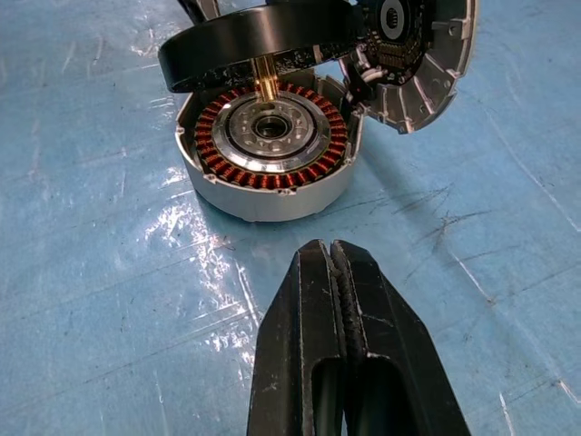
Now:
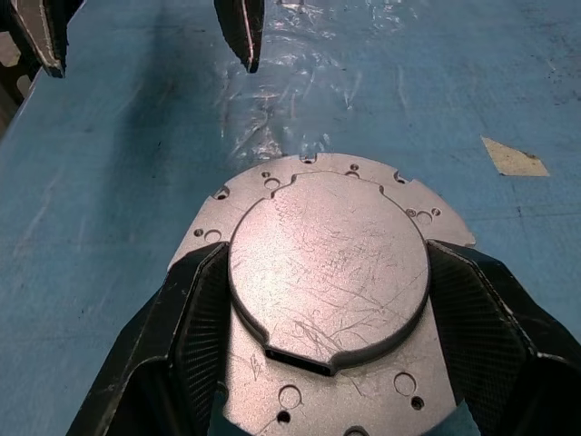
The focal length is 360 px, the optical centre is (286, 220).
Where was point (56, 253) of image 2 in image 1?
[66, 174]
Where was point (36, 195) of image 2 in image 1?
[23, 143]
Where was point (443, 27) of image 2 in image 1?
out of view
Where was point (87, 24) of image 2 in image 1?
out of view
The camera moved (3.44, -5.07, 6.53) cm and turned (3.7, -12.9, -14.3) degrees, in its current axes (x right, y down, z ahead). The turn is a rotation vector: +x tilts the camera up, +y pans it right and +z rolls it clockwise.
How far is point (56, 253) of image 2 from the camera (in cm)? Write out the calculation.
Same point in image 1: (66, 174)
Lens distortion: small
With the camera's turn undone = (66, 174) rotated by (-3.7, 12.9, 14.3) degrees = (179, 163)
Shift in x = 179 - 56 = 123 px
Pixels from centre = 179 - 286 = -107 px
Depth = (focal length · move right - pixels from centre · move ahead) / shift = (360 · 3.44 - (-107) · 6.53) / 123 = (1238.4 - (-698.71)) / 123 = 1937.11 / 123 = 15.7 cm
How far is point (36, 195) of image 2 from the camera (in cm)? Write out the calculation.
Same point in image 1: (23, 143)
Lens distortion: small
With the camera's turn undone = (23, 143) rotated by (-3.7, 12.9, 14.3) degrees = (153, 129)
Shift in x = 153 - 36 = 117 px
Pixels from centre = 153 - 286 = -133 px
Depth = (focal length · move right - pixels from centre · move ahead) / shift = (360 · 3.44 - (-133) · 6.53) / 117 = (1238.4 - (-868.49)) / 117 = 2106.89 / 117 = 18.0 cm
